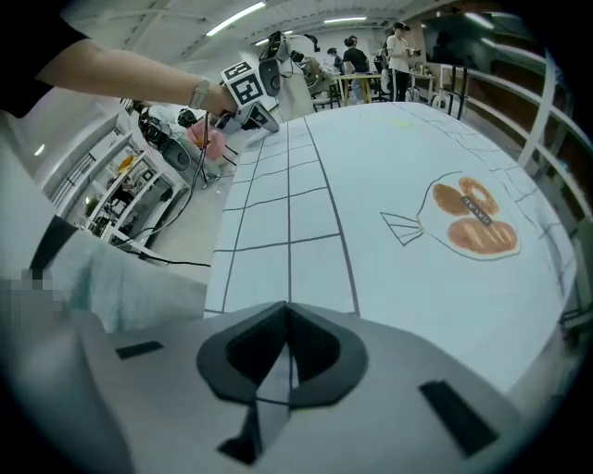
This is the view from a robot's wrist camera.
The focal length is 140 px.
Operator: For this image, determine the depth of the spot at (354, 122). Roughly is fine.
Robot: 22 centimetres
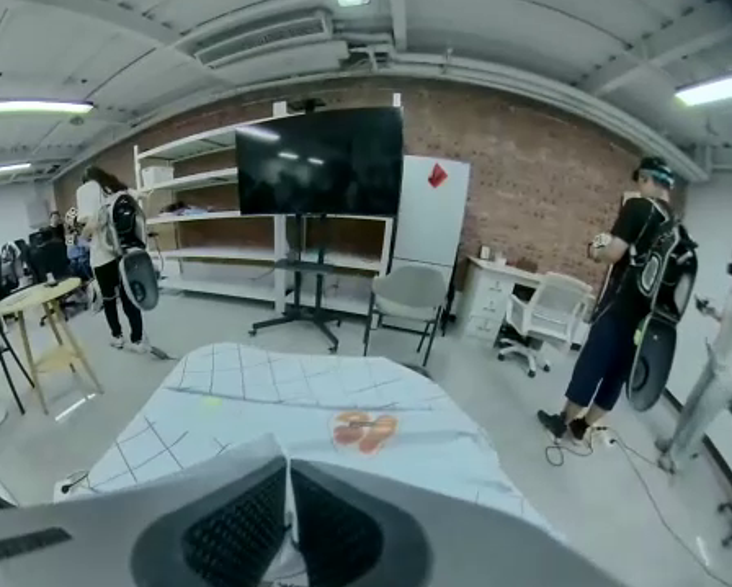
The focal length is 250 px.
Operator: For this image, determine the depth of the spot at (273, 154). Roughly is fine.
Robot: 170 centimetres
